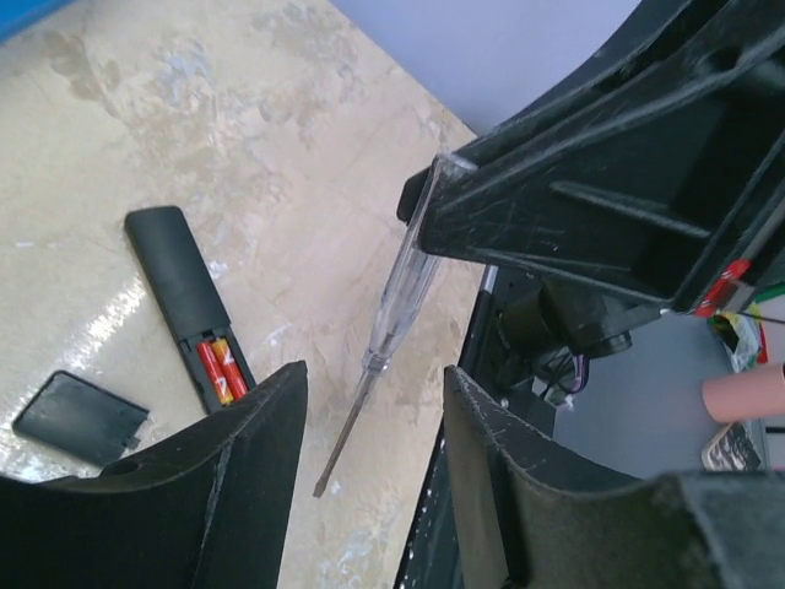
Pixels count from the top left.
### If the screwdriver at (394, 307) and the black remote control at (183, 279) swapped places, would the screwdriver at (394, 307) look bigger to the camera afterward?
no

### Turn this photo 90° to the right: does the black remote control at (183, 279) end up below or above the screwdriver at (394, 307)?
above

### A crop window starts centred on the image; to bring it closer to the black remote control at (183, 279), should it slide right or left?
left

